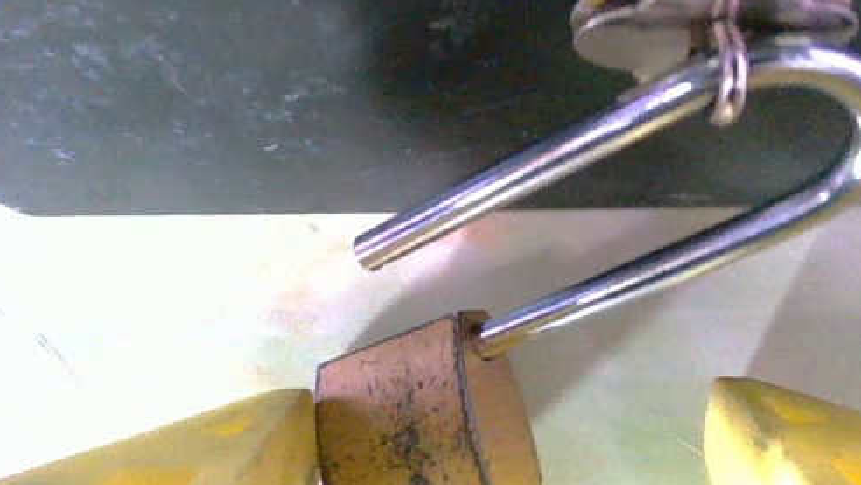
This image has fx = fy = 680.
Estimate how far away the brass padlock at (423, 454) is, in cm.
8.9
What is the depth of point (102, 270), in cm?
11.9
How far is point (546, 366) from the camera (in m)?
0.10
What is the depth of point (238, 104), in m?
0.08
